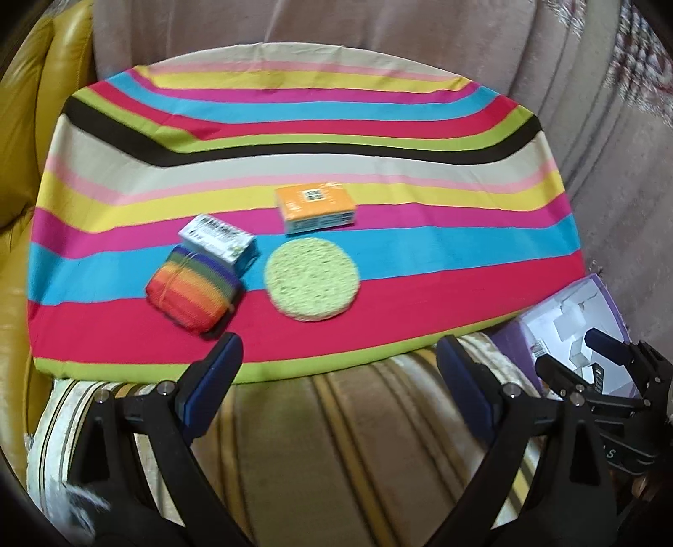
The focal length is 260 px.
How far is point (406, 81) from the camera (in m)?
0.511
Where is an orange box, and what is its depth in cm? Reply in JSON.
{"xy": [316, 206], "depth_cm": 24.3}
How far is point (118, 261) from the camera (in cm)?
19.8
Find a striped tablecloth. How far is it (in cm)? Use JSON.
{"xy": [378, 295], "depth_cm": 22.3}
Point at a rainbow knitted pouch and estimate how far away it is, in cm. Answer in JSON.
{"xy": [193, 290], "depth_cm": 16.4}
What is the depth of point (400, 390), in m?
0.150
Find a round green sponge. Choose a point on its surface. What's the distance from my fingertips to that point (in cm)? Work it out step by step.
Where the fingertips would meet: at (339, 331), depth ≈ 13.1 cm
Round green sponge: at (311, 278), depth ≈ 20.7 cm
Forward = object depth - fingertip depth = 20.7 - 13.1 = 7.6 cm
Right of the fingertips ≈ -2.2 cm
Down from the fingertips ≈ -2.3 cm
Distance = sqrt(forward^2 + right^2 + down^2) = sqrt(7.6^2 + (-2.2)^2 + (-2.3)^2) = 8.2 cm
